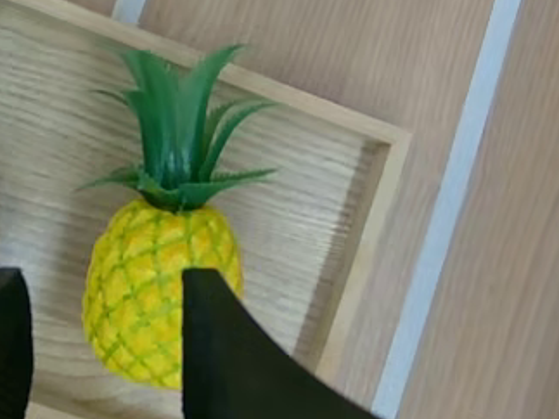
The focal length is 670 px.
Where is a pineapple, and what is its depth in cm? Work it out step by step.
Position in the image: (165, 234)
Edges: (163, 386), (192, 70)
Size in the image = sqrt((192 - 163)**2 + (386 - 70)**2) = 317 px
Physical size ~ 11.1 cm
Depth = focal length * physical size / size in the image = 670 * 11.1 / 317 = 23.5 cm
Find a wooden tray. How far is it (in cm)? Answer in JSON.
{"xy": [26, 58], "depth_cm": 28.2}
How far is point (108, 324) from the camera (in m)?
0.231
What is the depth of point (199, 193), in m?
0.237
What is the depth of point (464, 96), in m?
0.306
